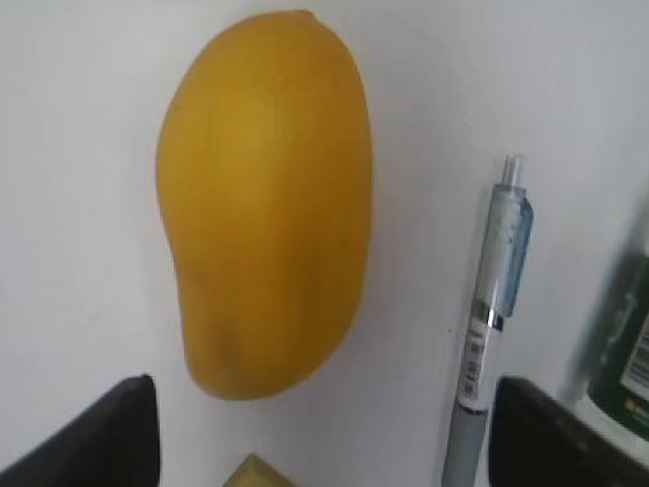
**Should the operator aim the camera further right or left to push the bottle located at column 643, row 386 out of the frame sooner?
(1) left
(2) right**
1

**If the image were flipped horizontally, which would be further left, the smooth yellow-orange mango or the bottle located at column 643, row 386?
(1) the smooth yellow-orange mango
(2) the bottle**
2

